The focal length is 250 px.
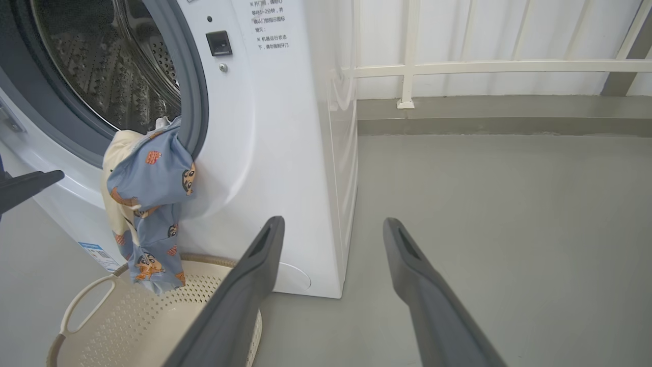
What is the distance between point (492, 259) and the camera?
1.716 feet

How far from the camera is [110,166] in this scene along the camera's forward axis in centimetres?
35.5

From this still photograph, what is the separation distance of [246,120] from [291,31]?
11.7cm

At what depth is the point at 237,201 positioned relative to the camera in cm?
35.1

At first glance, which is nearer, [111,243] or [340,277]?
[340,277]

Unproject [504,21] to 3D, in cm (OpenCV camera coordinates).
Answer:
(59.6, -53.6, 80.2)

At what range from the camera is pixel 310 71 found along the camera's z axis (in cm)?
23.0

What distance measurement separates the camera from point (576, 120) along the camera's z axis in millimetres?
817

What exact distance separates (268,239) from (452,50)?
104.7 centimetres

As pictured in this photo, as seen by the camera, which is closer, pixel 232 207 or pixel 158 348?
pixel 232 207

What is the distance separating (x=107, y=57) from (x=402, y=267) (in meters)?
0.738

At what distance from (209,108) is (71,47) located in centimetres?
38.1

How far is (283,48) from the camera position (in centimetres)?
21.9

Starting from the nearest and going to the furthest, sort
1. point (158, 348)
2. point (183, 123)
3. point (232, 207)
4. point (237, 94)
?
1. point (237, 94)
2. point (183, 123)
3. point (232, 207)
4. point (158, 348)

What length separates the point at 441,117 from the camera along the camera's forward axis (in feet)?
2.980

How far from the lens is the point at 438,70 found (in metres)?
0.898

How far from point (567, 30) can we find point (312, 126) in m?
1.079

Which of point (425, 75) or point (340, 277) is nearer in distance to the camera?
point (340, 277)

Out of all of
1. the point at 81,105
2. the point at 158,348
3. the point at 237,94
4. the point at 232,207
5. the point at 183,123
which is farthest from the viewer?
the point at 158,348

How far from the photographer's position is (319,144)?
0.275 metres

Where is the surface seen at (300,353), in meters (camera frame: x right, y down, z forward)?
(-0.045, 0.302, 0.429)

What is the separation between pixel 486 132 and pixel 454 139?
11.8 centimetres

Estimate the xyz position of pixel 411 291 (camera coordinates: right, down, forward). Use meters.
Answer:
(0.026, 0.033, 0.074)
